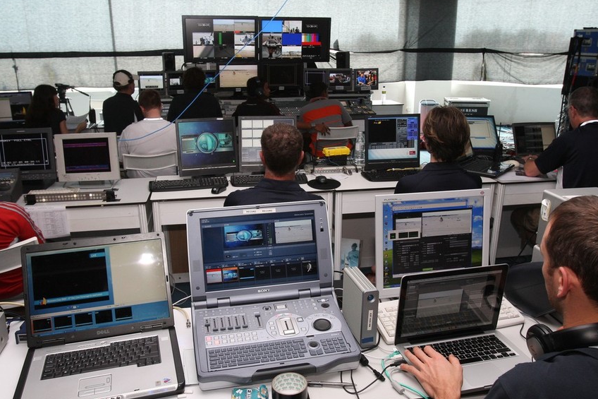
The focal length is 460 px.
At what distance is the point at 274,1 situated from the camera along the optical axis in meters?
7.95

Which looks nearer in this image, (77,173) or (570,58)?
(77,173)

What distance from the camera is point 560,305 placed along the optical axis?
1141mm

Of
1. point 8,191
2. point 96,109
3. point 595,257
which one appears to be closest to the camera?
point 595,257

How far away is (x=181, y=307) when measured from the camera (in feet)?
6.39

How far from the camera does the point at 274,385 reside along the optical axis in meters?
1.39

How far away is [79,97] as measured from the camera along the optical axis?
7.95 m

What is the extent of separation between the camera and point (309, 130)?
4.60 metres

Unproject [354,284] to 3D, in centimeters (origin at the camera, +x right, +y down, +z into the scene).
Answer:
(20, 30, 162)

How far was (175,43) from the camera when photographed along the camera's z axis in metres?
7.87

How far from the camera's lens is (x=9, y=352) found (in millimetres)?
1619

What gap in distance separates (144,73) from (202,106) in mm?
2137

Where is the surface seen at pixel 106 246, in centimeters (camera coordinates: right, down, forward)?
(-67, 16, 159)

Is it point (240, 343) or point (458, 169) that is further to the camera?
point (458, 169)

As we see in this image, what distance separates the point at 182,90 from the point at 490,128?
419cm

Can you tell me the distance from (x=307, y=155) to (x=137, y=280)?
8.58 feet

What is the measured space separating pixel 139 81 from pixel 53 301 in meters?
5.82

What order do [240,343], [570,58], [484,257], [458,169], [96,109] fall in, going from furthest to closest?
[96,109]
[570,58]
[458,169]
[484,257]
[240,343]

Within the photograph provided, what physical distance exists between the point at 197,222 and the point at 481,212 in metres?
1.15

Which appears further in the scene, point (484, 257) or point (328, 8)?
point (328, 8)

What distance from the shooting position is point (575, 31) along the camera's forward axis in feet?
19.9

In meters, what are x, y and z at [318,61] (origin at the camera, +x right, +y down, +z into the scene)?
(0.28, -1.97, 6.56)

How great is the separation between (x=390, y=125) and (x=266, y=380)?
8.93ft
